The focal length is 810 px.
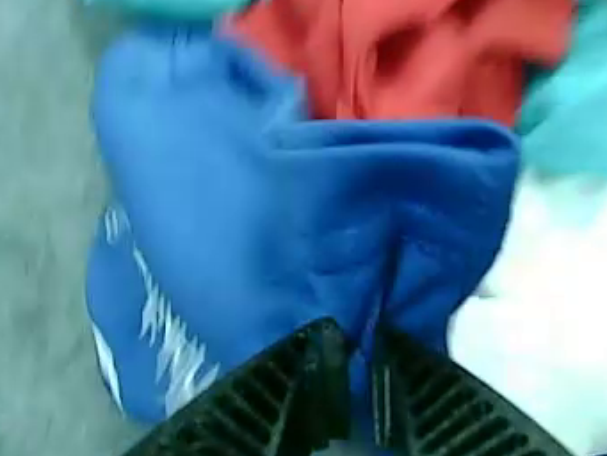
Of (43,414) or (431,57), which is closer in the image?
(431,57)

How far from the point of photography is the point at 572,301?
33.1cm

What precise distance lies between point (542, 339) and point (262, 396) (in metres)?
0.23

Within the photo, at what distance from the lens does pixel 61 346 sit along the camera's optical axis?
0.37 metres

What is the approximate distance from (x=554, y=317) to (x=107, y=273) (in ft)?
0.61

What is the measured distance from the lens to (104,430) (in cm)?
35.3

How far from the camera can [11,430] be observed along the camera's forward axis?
0.35 m

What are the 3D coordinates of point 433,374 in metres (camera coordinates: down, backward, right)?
(0.022, -0.119, 0.019)

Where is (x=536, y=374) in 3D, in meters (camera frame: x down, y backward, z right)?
(0.058, -0.315, 0.092)

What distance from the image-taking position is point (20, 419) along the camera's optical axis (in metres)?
0.36

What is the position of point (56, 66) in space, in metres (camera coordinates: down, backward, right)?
(-0.082, -0.426, -0.124)

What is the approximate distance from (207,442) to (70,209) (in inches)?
12.08

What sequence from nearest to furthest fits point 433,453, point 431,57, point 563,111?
point 433,453, point 431,57, point 563,111

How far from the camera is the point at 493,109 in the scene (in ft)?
1.12

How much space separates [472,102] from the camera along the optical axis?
1.089ft

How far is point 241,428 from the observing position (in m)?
0.11

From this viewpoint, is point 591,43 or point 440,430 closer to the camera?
point 440,430

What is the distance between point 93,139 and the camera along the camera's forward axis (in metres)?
0.41

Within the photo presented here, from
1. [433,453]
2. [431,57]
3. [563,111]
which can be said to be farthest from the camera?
[563,111]

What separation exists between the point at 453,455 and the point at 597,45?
1.016ft

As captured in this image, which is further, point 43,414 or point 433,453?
point 43,414

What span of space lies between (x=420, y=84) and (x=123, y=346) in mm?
156
